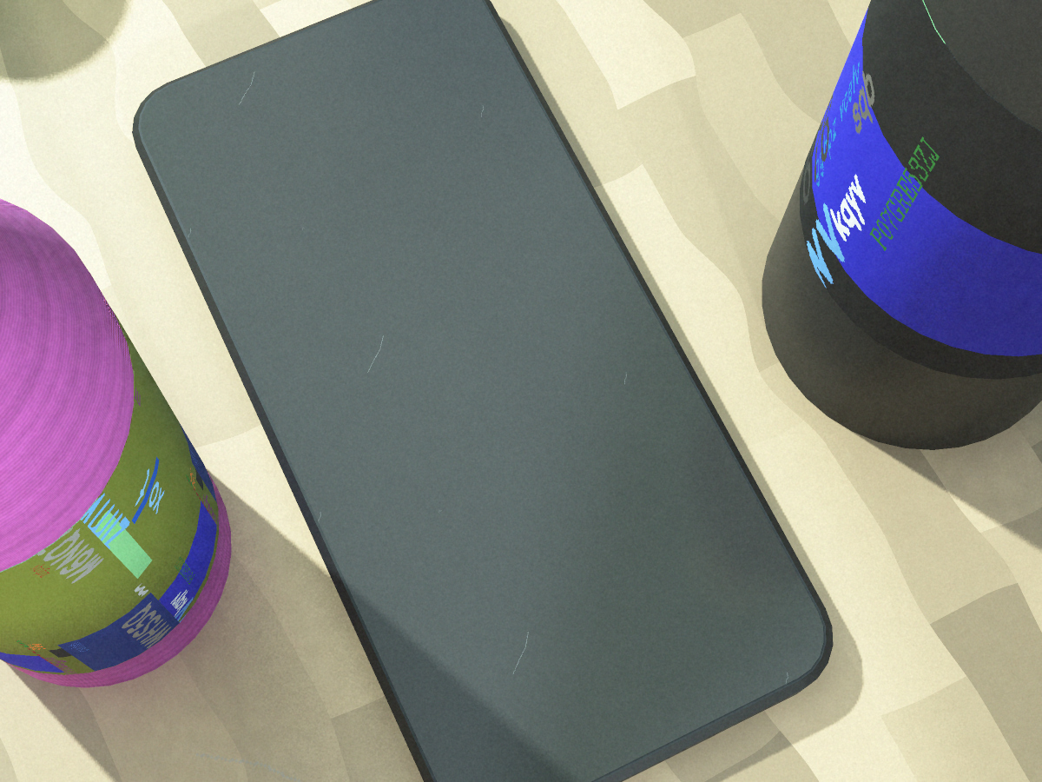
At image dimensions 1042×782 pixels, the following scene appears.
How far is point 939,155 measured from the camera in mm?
211

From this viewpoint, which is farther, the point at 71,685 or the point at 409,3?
the point at 409,3

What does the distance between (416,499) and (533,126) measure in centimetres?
7.8

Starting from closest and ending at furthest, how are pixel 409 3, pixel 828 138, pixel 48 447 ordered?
1. pixel 48 447
2. pixel 828 138
3. pixel 409 3

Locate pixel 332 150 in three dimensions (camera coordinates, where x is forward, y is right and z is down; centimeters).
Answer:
(30.8, -3.7, -4.6)

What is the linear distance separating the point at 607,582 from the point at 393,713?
0.044 meters

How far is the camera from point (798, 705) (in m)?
0.283

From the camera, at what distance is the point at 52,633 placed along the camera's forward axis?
23.7 cm

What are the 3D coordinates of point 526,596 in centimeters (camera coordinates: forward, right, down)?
(28.0, 0.1, 3.6)

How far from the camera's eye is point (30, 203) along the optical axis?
31.2 centimetres

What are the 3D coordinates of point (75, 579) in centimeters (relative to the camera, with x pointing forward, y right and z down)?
(21.9, -6.1, 2.6)

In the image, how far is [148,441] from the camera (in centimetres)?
21.9

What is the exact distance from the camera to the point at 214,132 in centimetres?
30.9

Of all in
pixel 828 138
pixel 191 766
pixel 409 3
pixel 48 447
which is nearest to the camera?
pixel 48 447

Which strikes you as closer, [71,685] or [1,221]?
[1,221]

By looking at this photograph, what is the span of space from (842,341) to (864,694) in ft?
0.210

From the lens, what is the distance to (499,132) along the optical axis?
1.017 ft

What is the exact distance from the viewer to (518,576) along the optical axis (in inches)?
11.07

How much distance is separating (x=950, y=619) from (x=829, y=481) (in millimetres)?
33

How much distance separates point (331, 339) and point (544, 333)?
1.56 inches

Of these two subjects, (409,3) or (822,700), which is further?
(409,3)

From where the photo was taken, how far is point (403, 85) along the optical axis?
1.026 ft

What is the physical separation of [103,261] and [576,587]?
112 millimetres
